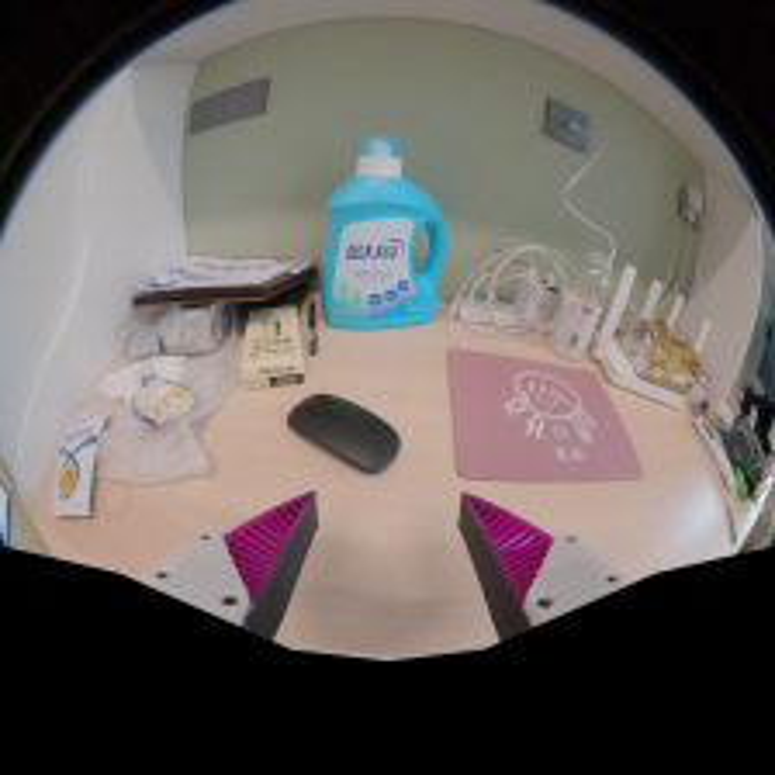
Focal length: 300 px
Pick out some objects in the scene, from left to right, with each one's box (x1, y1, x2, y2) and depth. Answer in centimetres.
- clear plastic bag: [83, 336, 239, 484]; 27.4 cm
- paper stack: [131, 256, 315, 304]; 39.6 cm
- beige box: [242, 304, 304, 388]; 34.4 cm
- black computer mouse: [287, 394, 401, 474]; 27.5 cm
- blue detergent bottle: [322, 138, 446, 329]; 38.6 cm
- pink mouse pad: [446, 349, 644, 481]; 32.3 cm
- white cable: [446, 145, 616, 346]; 49.0 cm
- white wifi router: [592, 266, 709, 408]; 41.3 cm

